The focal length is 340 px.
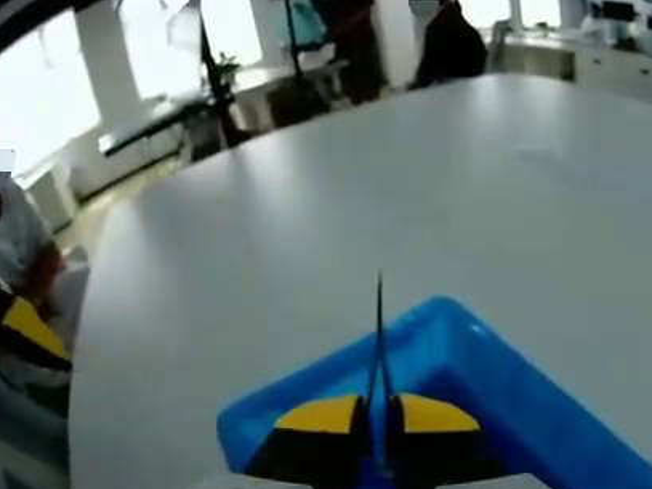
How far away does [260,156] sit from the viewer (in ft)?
1.874

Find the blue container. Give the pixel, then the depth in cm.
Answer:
[547,436], 10.5 cm

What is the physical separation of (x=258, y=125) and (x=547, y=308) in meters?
2.634

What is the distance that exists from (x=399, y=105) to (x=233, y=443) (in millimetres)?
699

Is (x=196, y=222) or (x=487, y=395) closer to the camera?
(x=487, y=395)

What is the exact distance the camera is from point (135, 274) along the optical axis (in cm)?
34.2

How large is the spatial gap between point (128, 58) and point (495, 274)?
3.938 meters

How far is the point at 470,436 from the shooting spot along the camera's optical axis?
71 mm

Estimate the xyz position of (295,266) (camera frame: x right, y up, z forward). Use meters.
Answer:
(-0.026, -0.019, 0.291)

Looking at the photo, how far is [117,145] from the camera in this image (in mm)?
546

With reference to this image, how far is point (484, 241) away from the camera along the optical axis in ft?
0.854

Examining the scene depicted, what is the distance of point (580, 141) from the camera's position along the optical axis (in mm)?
378

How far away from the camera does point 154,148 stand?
334.3 centimetres

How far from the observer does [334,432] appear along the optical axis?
78 millimetres

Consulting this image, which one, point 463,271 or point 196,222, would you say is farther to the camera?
point 196,222

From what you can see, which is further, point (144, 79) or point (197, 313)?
point (144, 79)

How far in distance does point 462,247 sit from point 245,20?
12.568 ft

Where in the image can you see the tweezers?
[378, 323]

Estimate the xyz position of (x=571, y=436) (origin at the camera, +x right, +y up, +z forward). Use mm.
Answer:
(92, -79, 91)
